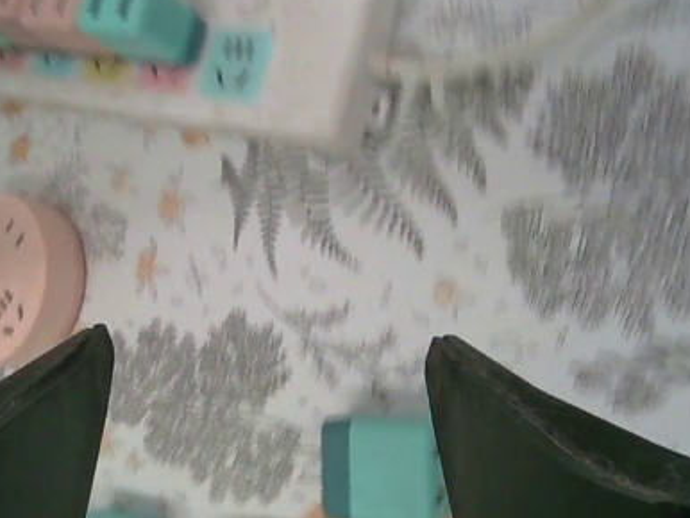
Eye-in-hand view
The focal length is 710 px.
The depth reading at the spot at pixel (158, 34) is 30.5 centimetres.
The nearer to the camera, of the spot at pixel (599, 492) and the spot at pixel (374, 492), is the spot at pixel (599, 492).
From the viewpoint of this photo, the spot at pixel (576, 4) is 29.2 centimetres away.
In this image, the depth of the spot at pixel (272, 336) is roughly 33.1 centimetres.
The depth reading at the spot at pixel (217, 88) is 32.6 centimetres.
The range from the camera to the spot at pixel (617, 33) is 28.4 centimetres.
